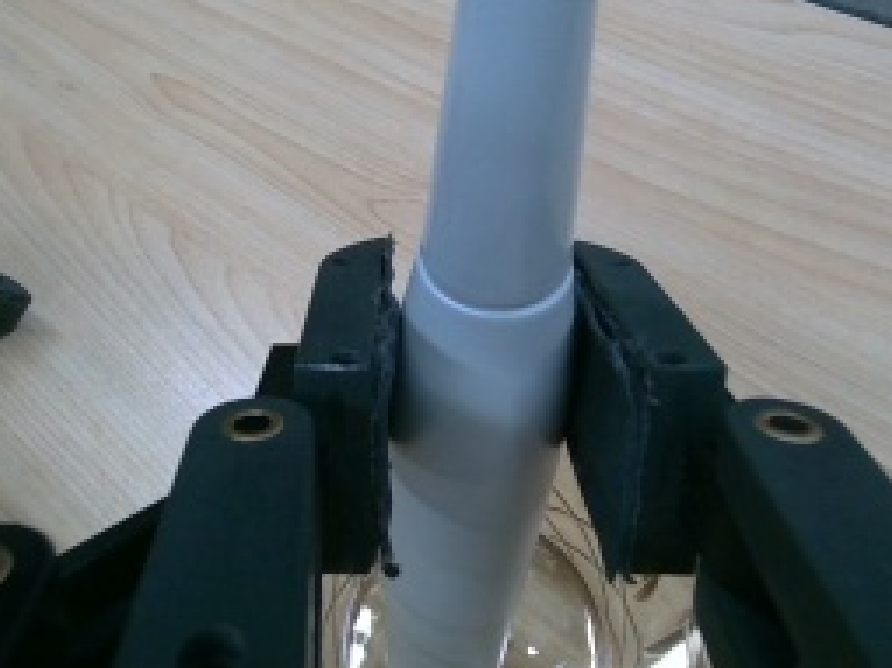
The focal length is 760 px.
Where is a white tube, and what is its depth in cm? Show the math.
Pixel: (508, 257)
Opposite edges: (421, 248), (571, 261)
Apparent span = √((571 - 421)² + (261 - 248)²) = 151 px
True span ≈ 1.7 cm
Depth = focal length · true span / apparent span = 760 · 1.7 / 151 = 8.6 cm
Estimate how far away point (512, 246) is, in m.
0.080
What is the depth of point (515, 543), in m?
0.104
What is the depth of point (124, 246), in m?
0.274
